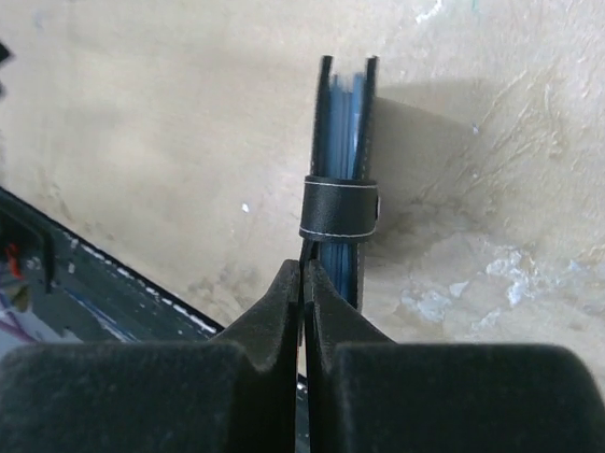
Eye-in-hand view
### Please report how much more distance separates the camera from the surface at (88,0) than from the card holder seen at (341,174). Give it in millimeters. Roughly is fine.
159

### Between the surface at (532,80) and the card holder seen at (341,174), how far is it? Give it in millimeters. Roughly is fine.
90

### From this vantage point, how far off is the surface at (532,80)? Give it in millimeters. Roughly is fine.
165

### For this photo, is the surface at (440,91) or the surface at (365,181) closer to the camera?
surface at (365,181)

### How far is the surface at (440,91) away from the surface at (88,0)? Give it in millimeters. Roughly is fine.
268

